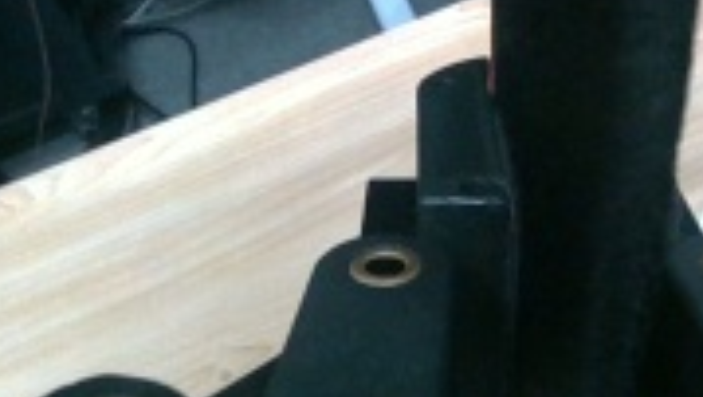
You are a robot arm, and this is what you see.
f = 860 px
<question>what is distance of the spot at pixel (214, 21) to the camera
(in millimetres) Digits only.</question>
<answer>1769</answer>
<question>Judging from the image, how far is the wooden table located at (190, 206) from the spot at pixel (669, 127) (millimetres)? Digits only.</question>
<answer>409</answer>
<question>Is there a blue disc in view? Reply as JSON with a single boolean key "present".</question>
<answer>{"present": false}</answer>
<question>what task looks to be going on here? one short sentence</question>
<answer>No clear task is visible, just dark hardware over a mostly bare table.</answer>
<question>depth of the wooden table located at (190, 206)
(in millimetres) Digits only.</question>
<answer>451</answer>
<question>Are the camera and the spot at pixel (147, 206) less than 200mm apart? Reply YES or NO.</question>
<answer>NO.</answer>
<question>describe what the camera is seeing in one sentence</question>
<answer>Dark gripper-like parts, one with a brass-coloured ringed hole, sit in front of a light wood-grain tabletop, with a dark floor and some cables beyond its edge.</answer>
